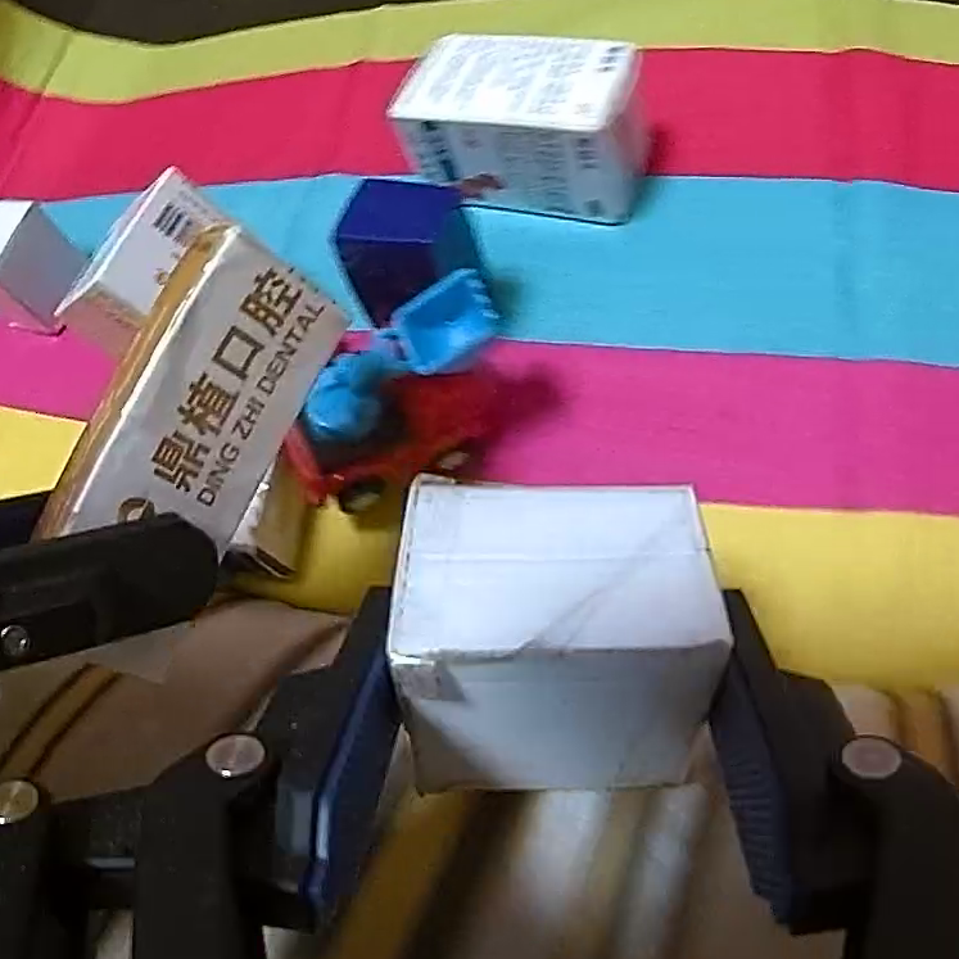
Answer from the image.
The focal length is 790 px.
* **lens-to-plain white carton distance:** 9.3 cm
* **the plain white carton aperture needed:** 4.2 cm
